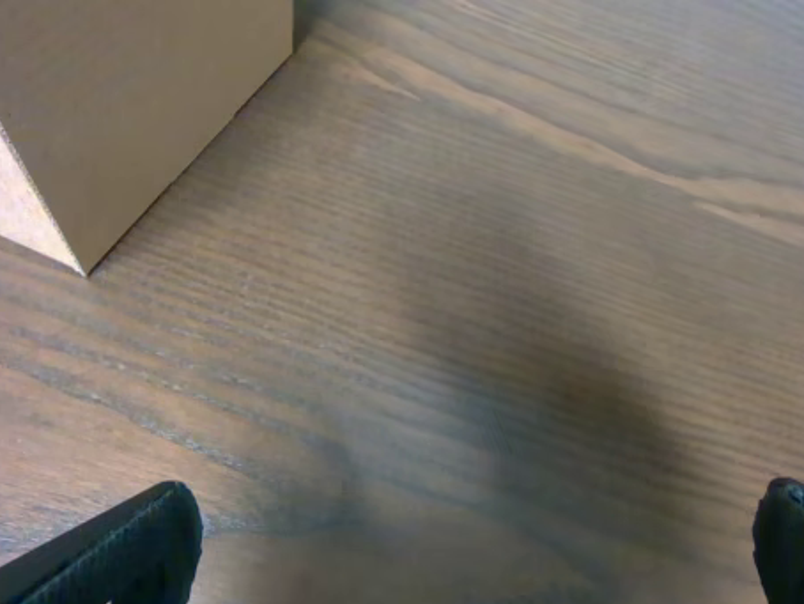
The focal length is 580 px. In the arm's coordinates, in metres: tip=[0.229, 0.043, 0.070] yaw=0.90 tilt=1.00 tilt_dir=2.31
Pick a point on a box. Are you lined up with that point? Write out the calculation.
Box: at (124, 107)
Spot straight below the gripper: (399, 586)
Offset right in the image ≈ -0.097 m
Offset up in the image ≈ 0.121 m
Image right, in the arm's axes = (cos(yaw), sin(yaw)) = (cos(0.90), sin(0.90)) = (0.622, 0.783)
Image up, in the arm's axes = (-sin(yaw), cos(yaw)) = (-0.783, 0.622)
Move = offset right × image right + offset up × image up = -0.097 × (0.622, 0.783) + 0.121 × (-0.783, 0.622) = (-0.155, -0.001) m
Target = tip + move = (0.229, 0.043) + (-0.155, -0.001) = (0.074, 0.042) m
Length of the move = √((-0.155)² + (-0.001)²) = 0.155 m
Lined up (within 0.02 m)? 0.155 ≥ 0.02, so no
